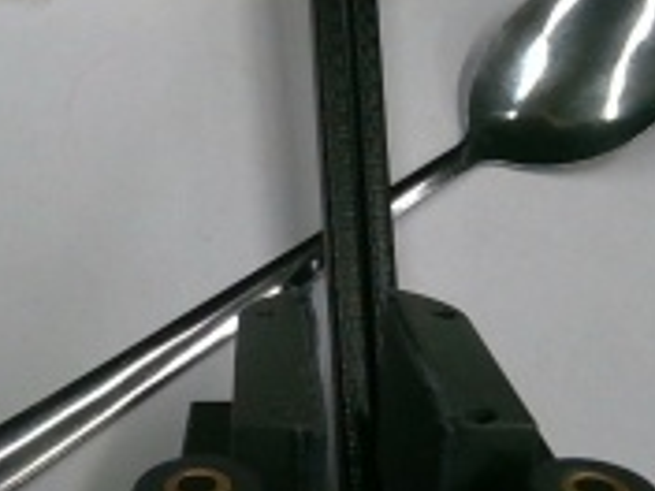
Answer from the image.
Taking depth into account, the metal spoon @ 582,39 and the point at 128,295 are 9.8 cm apart.
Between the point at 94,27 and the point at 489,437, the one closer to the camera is the point at 489,437.
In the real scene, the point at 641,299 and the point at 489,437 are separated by 8.7 cm, point to point.
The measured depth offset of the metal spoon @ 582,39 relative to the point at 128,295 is 3.2 cm.
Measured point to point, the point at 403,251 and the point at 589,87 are 4.9 cm apart.
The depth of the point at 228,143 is 15.0 cm.
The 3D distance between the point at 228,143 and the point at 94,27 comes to 3.8 cm.
